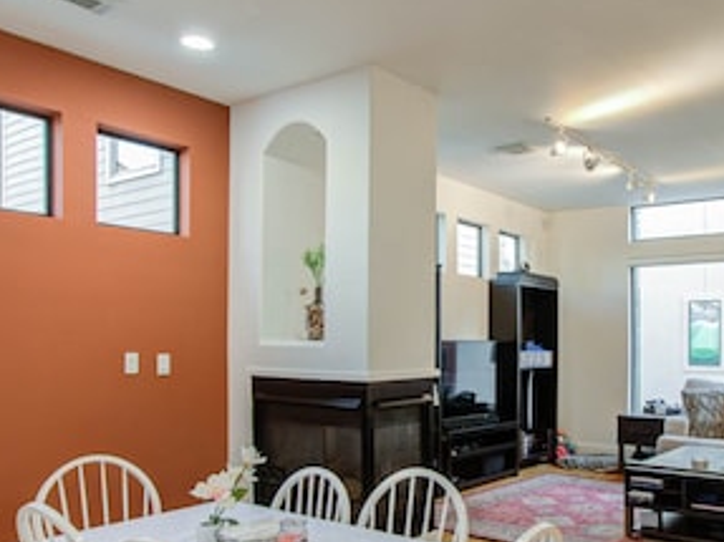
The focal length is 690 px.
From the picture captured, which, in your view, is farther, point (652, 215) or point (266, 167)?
point (652, 215)

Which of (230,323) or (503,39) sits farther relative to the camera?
(230,323)

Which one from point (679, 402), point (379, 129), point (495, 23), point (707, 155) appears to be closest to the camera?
point (495, 23)

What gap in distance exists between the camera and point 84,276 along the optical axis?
4.02 metres

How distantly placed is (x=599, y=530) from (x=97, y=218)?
3.71 metres

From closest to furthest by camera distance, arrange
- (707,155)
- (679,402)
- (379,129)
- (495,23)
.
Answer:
(495,23) → (379,129) → (707,155) → (679,402)

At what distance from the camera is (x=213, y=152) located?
4.76 metres

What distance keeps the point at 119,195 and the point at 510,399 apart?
13.3 ft

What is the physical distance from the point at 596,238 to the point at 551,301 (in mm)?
888

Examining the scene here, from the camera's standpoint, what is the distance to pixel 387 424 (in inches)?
157

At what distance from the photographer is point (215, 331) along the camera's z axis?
15.1 ft

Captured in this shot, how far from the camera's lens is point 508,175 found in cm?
641

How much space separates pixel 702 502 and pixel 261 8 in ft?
12.5

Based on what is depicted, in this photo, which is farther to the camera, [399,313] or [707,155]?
[707,155]

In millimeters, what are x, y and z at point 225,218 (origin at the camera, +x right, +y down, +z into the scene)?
(-842, -317, 4759)

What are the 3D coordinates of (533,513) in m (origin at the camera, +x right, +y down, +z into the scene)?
(1.32, 1.85, 5.00)

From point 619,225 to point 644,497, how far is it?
397 centimetres

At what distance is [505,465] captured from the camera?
21.3ft

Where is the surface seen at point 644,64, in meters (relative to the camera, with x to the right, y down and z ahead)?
(1.58, -1.14, 3.81)

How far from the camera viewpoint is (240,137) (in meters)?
4.79

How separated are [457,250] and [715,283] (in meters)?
2.77

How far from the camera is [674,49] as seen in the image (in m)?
3.60

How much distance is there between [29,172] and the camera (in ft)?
13.3
